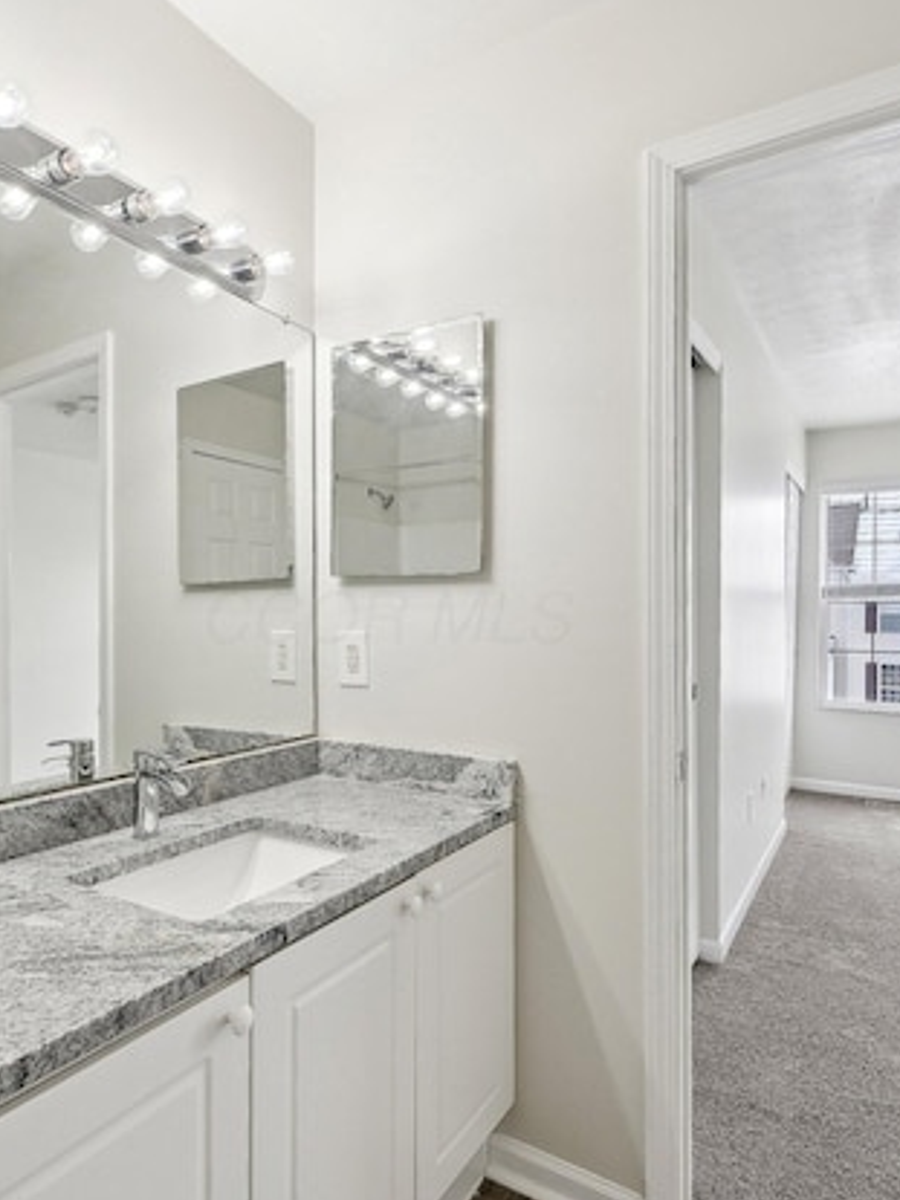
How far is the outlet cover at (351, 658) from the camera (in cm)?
192.7
